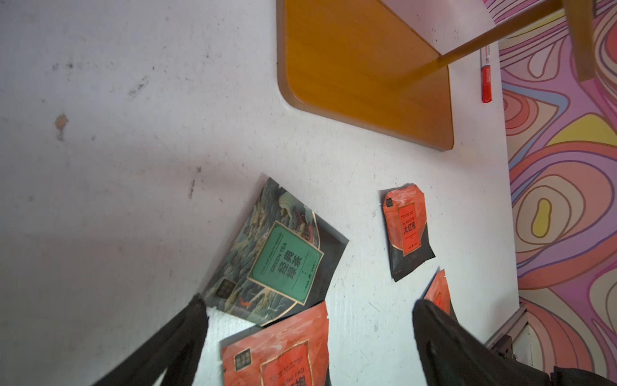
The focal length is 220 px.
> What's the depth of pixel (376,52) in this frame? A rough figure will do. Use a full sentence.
The depth of pixel (376,52) is 9 inches.
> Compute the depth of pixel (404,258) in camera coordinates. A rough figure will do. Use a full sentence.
The distance from the camera to pixel (404,258) is 9 inches.
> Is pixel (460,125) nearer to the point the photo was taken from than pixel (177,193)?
no
